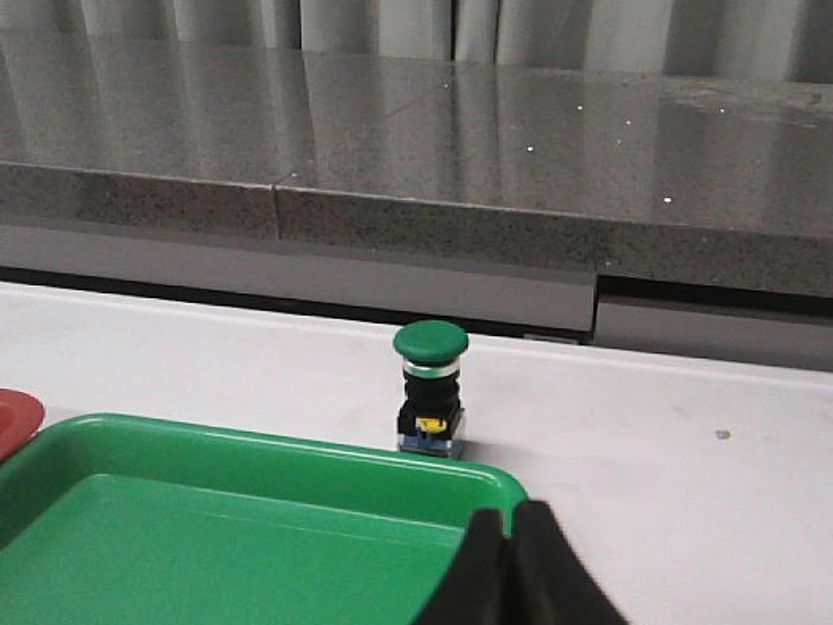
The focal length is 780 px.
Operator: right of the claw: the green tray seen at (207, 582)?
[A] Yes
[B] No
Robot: B
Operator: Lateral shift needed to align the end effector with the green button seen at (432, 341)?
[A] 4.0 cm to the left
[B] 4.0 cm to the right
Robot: A
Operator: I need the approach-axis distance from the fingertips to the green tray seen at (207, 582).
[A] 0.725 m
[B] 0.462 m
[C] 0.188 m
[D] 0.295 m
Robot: C
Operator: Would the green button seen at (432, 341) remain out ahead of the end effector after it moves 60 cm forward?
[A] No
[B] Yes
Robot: A
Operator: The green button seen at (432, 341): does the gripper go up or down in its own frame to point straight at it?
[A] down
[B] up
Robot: A
